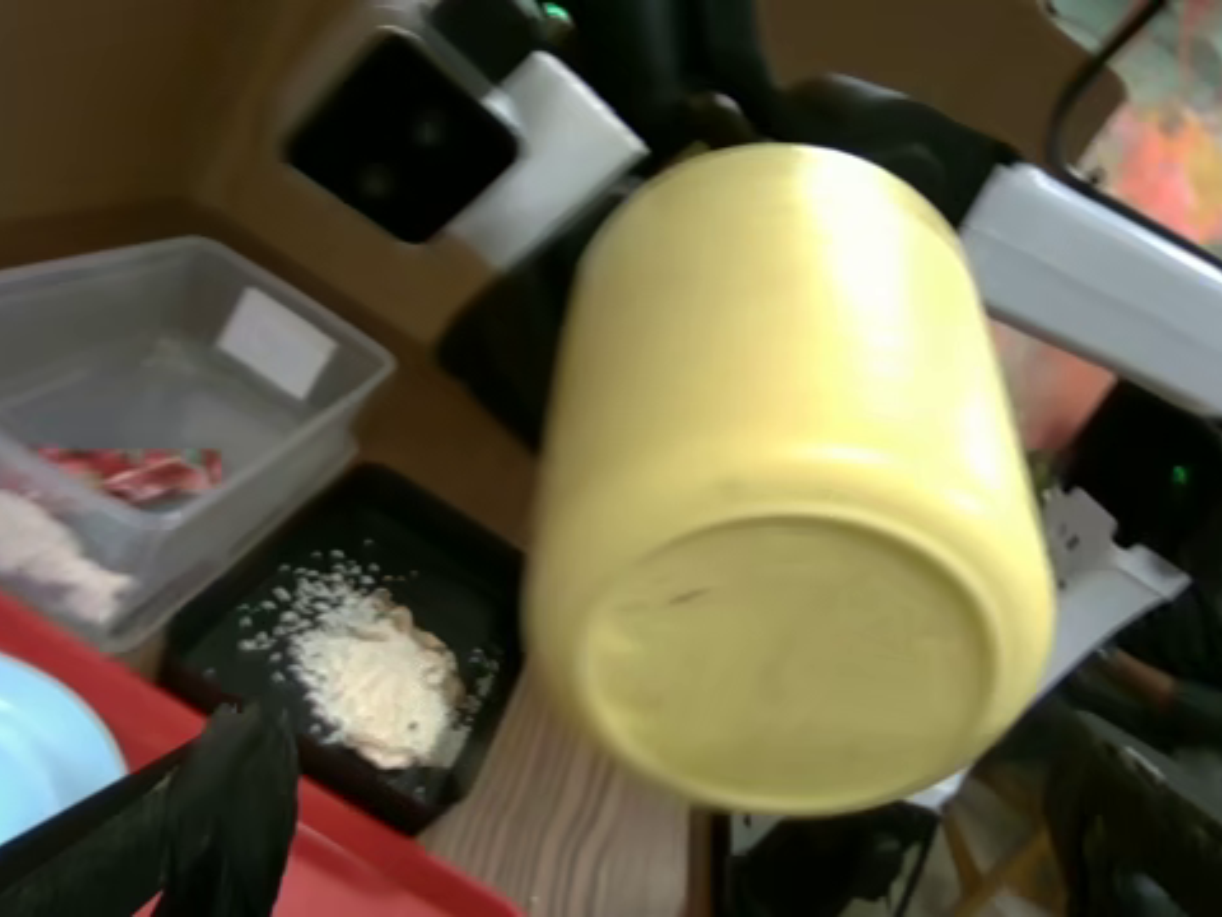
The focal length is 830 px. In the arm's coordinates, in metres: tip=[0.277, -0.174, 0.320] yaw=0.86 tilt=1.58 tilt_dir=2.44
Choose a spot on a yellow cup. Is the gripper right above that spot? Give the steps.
Yellow cup: at (777, 472)
Where the gripper would land: below the image
Error right in the image ~ -0.008 m
Error up in the image ~ 0.009 m
Image right, in the arm's axes = (cos(yaw), sin(yaw)) = (cos(0.86), sin(0.86)) = (0.652, 0.758)
Image up, in the arm's axes = (-sin(yaw), cos(yaw)) = (-0.758, 0.652)
Move = error right * image right + error up * image up = -0.008 * (0.652, 0.758) + 0.009 * (-0.758, 0.652) = (-0.012, 0.000) m
New position = tip + move = (0.277, -0.174) + (-0.012, 0.000) = (0.265, -0.174) m
Distance to move = sqrt((-0.012)**2 + 0.000**2) = 0.012 m
Lined up (within 0.02 m)? 0.012 < 0.02, so yes
